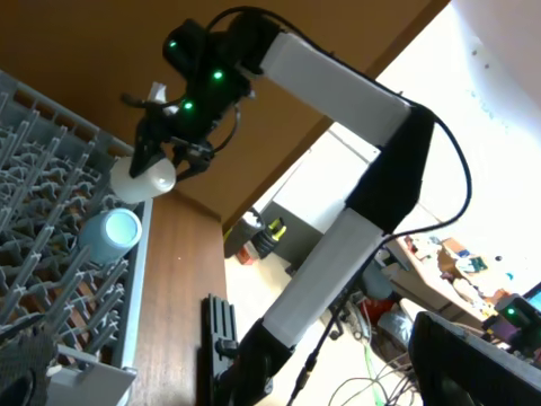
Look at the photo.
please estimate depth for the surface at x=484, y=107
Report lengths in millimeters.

About 2786mm

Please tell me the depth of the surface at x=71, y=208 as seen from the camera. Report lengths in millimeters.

About 606mm

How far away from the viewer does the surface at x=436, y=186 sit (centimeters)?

About 304.8cm

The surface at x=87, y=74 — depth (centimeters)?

About 77.3cm

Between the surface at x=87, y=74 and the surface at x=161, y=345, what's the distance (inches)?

About 23.6in

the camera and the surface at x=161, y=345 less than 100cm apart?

Yes

